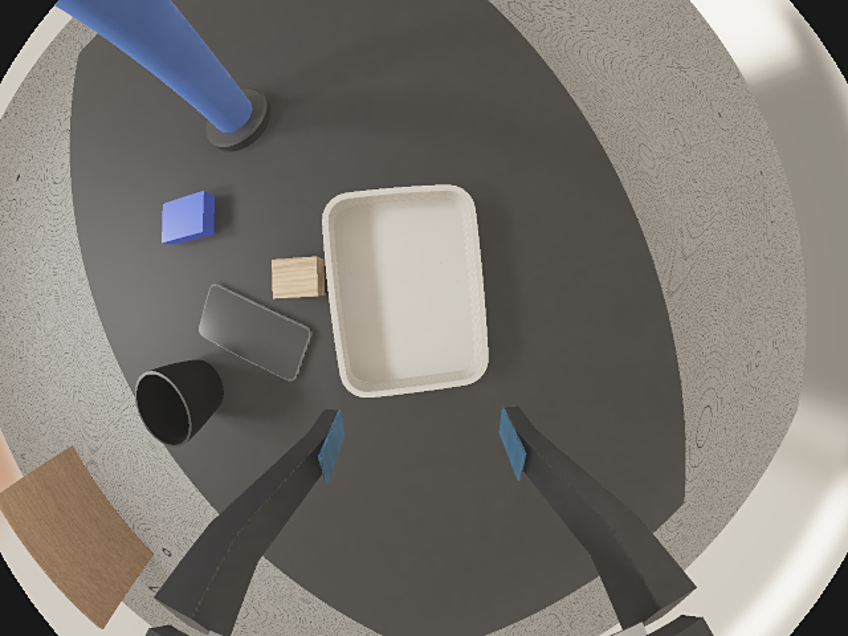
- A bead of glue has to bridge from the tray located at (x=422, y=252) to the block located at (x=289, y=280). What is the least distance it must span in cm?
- 0.8 centimeters.
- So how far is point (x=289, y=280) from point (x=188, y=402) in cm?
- 16.9 centimeters.
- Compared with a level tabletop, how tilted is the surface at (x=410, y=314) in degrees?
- 0 degrees.
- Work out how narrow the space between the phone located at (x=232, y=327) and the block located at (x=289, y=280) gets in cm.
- 1.9 centimeters.
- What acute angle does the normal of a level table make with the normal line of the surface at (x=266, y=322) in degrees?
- 0 degrees.
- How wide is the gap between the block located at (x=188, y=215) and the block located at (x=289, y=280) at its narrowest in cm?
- 10.5 centimeters.
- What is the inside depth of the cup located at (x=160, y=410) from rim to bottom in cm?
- 8.8 centimeters.
